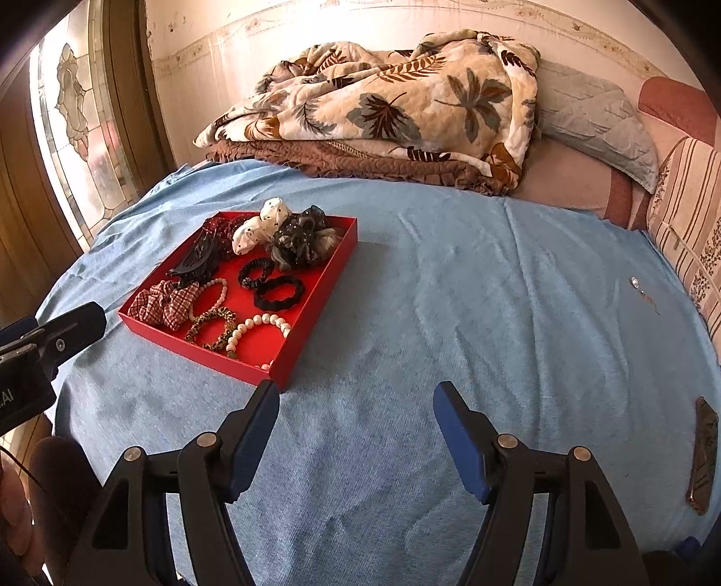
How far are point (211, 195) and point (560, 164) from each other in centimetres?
77.8

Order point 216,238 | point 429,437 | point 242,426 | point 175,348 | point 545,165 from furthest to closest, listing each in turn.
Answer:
1. point 545,165
2. point 216,238
3. point 175,348
4. point 429,437
5. point 242,426

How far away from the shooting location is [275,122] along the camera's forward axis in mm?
497

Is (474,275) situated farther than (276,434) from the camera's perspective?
Yes

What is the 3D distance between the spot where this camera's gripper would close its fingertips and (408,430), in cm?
9.0

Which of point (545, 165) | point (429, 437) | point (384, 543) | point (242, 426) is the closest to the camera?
point (242, 426)

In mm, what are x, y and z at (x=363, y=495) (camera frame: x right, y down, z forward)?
(5, 124, 156)

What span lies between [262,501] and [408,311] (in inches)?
8.56

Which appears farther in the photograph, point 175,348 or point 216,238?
point 216,238

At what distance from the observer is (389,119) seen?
1.394ft

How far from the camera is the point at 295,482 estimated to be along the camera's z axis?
163 mm

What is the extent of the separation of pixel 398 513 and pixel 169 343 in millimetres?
251

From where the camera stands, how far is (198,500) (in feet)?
0.157

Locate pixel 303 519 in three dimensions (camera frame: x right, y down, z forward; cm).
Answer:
(-3.5, 14.0, 14.4)

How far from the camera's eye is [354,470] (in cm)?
17.0

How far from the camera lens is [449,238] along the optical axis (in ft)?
1.188

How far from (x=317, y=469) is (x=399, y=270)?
0.232 metres

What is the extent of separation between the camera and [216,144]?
0.664 metres

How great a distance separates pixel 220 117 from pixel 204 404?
82.8 centimetres

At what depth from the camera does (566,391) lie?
19.5cm

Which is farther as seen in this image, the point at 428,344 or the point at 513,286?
the point at 513,286

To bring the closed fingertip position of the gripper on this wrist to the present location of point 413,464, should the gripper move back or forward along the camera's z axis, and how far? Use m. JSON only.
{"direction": "forward", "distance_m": 0.042}

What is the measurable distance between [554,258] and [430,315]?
0.779 feet

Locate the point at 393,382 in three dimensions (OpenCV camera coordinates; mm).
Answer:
(31, 59, 222)

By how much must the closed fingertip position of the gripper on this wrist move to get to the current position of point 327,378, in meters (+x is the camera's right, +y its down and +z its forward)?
(-0.025, 0.020, 0.097)

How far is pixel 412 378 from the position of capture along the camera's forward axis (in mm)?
224

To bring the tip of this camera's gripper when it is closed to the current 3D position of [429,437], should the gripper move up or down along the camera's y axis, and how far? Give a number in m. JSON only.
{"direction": "down", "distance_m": 0.058}
